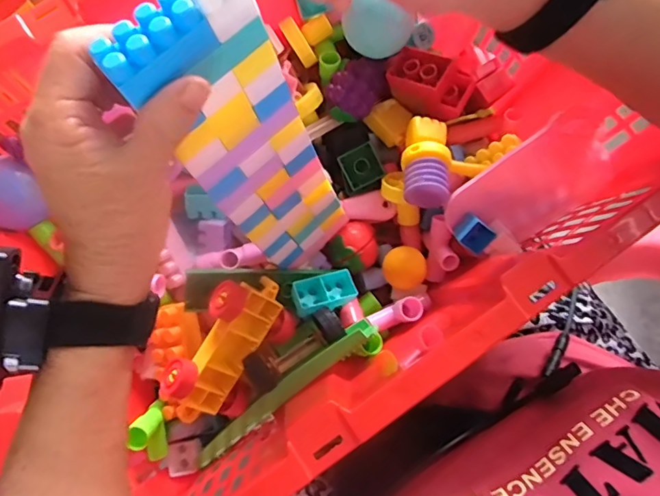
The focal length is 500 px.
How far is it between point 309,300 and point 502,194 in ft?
0.583

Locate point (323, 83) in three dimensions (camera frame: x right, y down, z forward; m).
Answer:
(-0.006, -0.145, 0.440)

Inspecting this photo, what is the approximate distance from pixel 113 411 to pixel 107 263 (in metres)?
0.073

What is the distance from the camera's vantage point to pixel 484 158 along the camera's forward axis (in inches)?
16.35

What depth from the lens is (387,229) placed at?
0.461 m

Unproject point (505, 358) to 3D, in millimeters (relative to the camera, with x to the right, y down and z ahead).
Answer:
(157, 99, 445)

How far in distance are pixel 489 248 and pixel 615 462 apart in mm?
179

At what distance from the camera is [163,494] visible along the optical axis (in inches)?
14.36

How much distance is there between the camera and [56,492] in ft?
0.725

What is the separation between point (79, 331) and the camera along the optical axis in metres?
0.235

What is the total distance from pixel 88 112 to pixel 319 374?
242mm

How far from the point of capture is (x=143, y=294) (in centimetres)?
24.6

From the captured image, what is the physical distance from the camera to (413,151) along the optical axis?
38.3 cm

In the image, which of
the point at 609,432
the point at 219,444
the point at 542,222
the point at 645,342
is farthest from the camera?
the point at 645,342

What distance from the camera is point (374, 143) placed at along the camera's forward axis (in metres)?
0.444

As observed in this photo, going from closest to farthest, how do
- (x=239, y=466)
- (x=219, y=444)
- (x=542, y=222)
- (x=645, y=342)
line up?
(x=239, y=466) → (x=219, y=444) → (x=542, y=222) → (x=645, y=342)

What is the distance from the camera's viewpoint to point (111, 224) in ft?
0.732

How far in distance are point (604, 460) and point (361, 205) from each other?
256 mm

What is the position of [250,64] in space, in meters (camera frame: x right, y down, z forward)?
(-0.039, -0.091, 0.246)

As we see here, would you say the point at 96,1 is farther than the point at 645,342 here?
No

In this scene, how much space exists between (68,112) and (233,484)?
0.753 ft

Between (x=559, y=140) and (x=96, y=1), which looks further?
(x=559, y=140)
